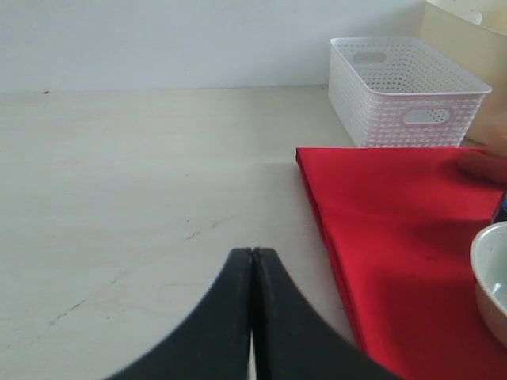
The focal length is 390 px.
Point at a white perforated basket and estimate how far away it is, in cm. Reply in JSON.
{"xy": [390, 83], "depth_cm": 66.3}
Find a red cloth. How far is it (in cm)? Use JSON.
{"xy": [400, 215], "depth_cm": 39.0}
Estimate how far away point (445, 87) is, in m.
0.542
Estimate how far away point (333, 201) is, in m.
0.397
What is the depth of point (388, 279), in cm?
32.3
